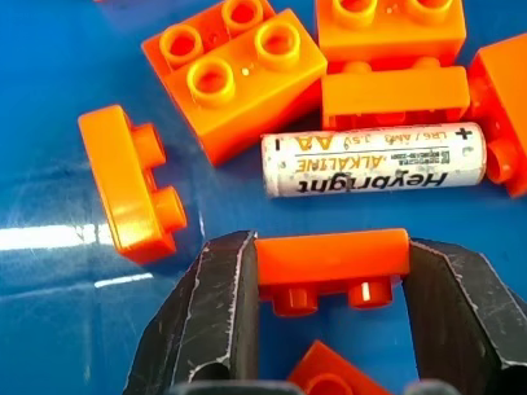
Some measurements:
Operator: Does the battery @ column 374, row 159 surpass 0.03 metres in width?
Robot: No
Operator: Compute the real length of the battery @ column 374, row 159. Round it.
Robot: 0.05 metres
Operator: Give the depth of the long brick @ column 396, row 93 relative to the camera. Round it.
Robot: 0.10 metres
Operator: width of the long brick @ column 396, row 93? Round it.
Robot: 0.01 metres
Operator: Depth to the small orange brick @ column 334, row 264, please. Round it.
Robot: 0.10 metres
